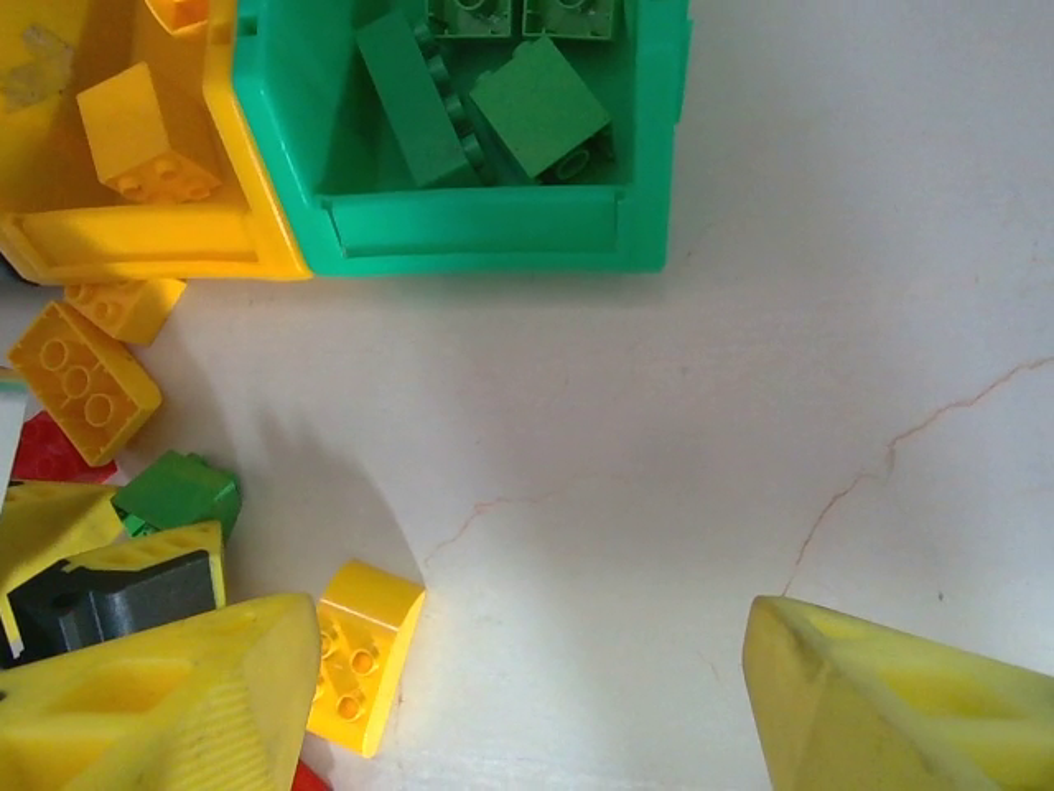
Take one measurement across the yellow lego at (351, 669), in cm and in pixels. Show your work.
Physical size ~ 5.8 cm
Opposite edges: (331, 740), (380, 571)
Size in the image = sqrt((380 - 331)**2 + (740 - 571)**2) = 176 px
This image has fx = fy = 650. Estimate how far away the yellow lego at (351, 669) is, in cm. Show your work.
Depth = focal length * physical size / size in the image = 650 * 5.8 / 176 = 21.4 cm
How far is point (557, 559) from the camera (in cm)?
22.7
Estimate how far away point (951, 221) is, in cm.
20.9
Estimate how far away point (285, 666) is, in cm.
8.3
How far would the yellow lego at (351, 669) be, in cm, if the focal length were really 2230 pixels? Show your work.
Depth = focal length * physical size / size in the image = 2230 * 5.8 / 176 = 73.5 cm
